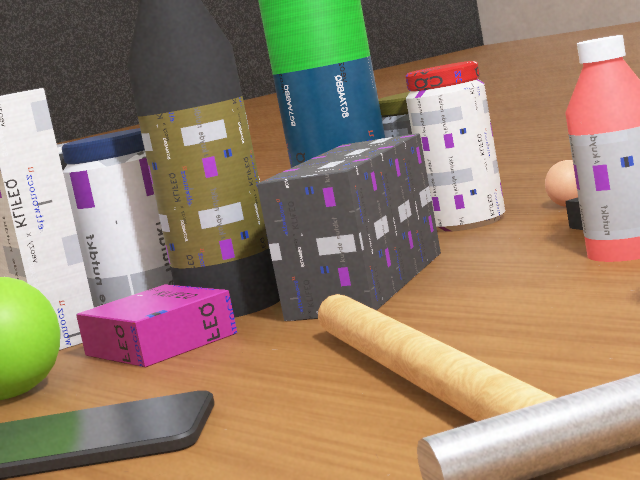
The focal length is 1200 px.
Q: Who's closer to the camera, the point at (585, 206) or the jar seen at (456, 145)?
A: point at (585, 206)
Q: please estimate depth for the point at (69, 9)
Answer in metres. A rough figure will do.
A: 3.69
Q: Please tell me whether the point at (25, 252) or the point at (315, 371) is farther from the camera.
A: point at (25, 252)
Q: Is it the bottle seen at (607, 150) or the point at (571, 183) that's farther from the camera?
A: point at (571, 183)
